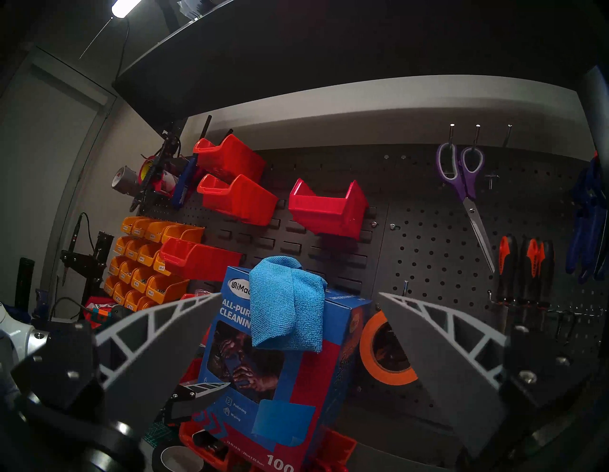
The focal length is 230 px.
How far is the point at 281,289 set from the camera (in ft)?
0.884

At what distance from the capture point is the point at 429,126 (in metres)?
0.564

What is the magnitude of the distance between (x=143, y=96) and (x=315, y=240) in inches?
34.18

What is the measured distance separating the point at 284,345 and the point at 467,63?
626 millimetres

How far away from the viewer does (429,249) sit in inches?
15.58

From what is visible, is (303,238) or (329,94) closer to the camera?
(303,238)

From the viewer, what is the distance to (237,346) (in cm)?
28.9

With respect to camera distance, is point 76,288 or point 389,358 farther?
point 76,288

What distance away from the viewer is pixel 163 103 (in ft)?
2.643

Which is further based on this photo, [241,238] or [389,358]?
[241,238]

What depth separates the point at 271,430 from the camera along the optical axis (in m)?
0.244

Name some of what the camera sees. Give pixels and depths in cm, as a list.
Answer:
- orange tape roll (388, 349): 36.0 cm

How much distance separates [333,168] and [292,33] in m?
0.313

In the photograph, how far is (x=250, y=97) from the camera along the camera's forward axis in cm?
70.0

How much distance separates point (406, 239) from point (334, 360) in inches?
10.71

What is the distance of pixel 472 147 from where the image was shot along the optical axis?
0.321 metres

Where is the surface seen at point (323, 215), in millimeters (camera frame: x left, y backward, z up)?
(-36, -366, 29)

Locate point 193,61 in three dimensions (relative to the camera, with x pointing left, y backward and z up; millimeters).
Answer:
(299, -572, 486)
